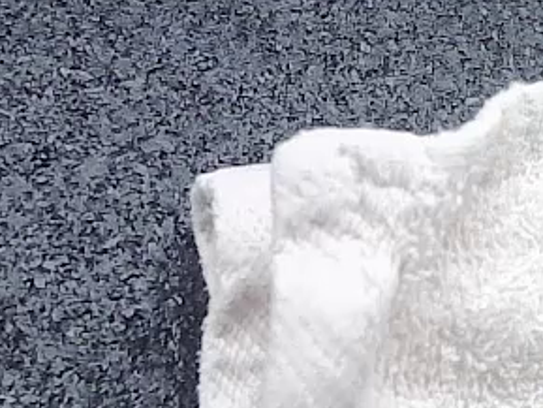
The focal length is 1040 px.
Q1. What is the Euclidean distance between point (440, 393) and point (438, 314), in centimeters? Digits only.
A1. 1.3

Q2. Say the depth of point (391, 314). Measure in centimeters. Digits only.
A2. 15.1

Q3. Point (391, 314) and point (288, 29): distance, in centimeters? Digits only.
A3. 9.7

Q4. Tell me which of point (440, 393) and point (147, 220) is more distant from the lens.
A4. point (147, 220)

